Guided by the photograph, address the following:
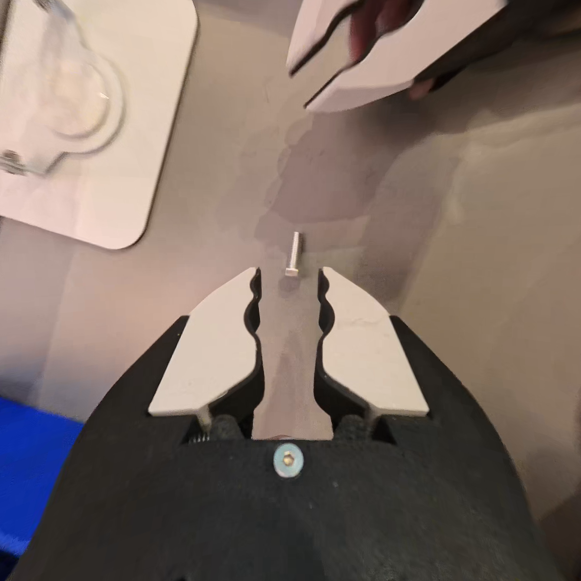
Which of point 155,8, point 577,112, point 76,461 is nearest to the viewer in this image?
point 76,461

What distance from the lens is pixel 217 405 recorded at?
63mm

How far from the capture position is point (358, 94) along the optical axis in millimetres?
132

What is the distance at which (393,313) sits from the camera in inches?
7.91

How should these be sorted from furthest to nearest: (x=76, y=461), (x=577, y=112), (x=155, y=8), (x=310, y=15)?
(x=155, y=8), (x=577, y=112), (x=310, y=15), (x=76, y=461)

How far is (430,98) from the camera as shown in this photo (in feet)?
0.629

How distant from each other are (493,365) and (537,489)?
104 mm

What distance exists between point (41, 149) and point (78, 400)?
0.754 feet

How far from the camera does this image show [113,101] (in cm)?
20.7

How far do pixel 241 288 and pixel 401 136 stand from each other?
187 mm

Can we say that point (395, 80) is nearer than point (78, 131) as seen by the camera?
Yes

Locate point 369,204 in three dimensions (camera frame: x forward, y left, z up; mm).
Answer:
(199, -65, 71)

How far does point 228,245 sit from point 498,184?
0.221 meters

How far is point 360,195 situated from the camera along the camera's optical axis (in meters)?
0.200

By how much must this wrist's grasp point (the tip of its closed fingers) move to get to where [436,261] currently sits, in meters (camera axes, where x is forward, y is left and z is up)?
(0.054, -0.118, 0.013)

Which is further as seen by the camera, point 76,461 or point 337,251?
point 337,251

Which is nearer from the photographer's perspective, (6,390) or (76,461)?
(76,461)

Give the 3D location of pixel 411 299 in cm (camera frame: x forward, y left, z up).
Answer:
(19.9, -9.9, -0.8)

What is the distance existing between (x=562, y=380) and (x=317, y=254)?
21.5 cm

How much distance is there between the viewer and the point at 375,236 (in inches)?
7.87

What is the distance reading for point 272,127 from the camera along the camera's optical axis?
0.669ft

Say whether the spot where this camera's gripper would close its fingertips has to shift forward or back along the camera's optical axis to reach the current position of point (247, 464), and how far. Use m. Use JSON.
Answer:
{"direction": "back", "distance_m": 0.095}

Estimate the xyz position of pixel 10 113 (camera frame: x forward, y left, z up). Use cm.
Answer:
(21.9, 25.2, 16.0)

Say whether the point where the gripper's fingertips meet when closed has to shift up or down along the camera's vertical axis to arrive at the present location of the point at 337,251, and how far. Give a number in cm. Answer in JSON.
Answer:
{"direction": "up", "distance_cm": 2.2}

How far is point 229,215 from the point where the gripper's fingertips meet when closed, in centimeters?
10.2

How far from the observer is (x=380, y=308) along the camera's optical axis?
0.315 ft

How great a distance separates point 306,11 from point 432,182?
5.47 inches
